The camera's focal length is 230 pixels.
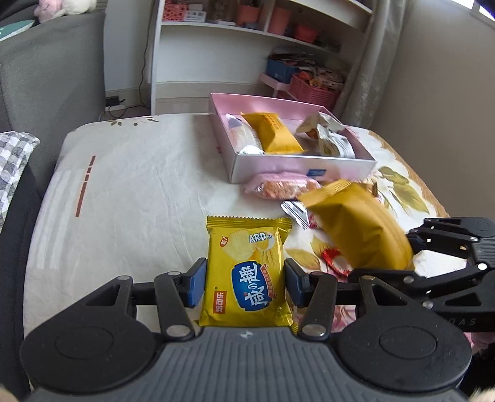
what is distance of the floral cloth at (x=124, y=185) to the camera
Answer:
Around 9.9in
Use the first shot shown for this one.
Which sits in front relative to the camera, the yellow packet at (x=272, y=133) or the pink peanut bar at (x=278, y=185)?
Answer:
The pink peanut bar
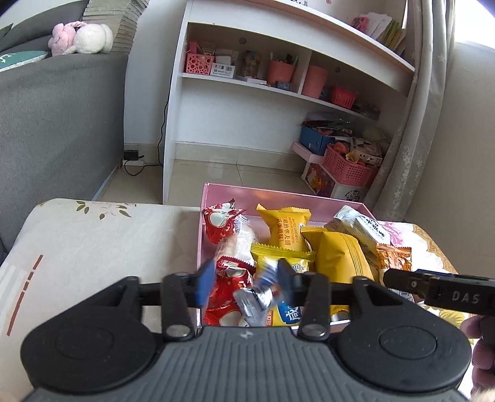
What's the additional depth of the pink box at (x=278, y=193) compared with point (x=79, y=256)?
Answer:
Around 4.4in
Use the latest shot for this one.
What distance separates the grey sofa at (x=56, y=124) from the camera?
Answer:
Around 13.9in
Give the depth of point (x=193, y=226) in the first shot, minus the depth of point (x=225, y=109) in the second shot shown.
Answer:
-31.2in
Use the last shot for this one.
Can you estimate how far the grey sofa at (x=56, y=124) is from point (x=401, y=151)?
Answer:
Around 41.9in
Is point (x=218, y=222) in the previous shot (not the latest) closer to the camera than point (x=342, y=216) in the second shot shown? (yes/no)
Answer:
Yes
